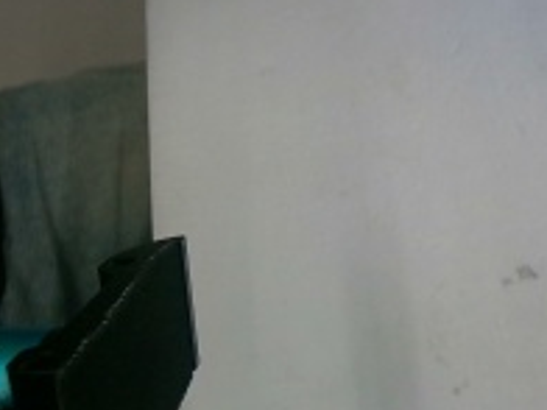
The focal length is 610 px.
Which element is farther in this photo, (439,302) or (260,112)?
(260,112)

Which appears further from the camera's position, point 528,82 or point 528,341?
point 528,82

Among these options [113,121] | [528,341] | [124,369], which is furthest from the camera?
[113,121]

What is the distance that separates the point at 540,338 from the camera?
24.6 cm

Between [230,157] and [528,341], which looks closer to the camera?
[528,341]

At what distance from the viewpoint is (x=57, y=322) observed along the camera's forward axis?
0.416 m

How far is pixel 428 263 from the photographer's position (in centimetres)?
26.9

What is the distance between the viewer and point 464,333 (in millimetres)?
253

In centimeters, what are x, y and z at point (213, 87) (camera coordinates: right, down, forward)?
(-3.0, -6.1, 32.8)

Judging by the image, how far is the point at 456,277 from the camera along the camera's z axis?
26.4 centimetres

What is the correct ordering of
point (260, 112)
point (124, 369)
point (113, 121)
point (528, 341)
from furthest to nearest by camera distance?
point (113, 121), point (260, 112), point (528, 341), point (124, 369)

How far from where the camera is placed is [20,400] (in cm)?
6.7

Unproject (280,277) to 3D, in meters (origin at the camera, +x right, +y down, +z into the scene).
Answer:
(0.004, 0.033, 0.278)

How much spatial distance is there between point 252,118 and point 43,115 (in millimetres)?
220

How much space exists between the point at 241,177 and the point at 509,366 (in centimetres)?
15.3

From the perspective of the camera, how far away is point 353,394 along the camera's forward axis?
25.0 cm

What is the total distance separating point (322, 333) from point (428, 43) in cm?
16.6

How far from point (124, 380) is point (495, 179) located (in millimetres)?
240

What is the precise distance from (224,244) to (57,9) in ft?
3.671

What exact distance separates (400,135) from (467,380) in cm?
12.3

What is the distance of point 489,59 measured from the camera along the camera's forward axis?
0.311 metres

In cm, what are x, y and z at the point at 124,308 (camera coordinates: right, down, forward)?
(-1.9, 1.3, 8.0)

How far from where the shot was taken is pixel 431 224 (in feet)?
0.908
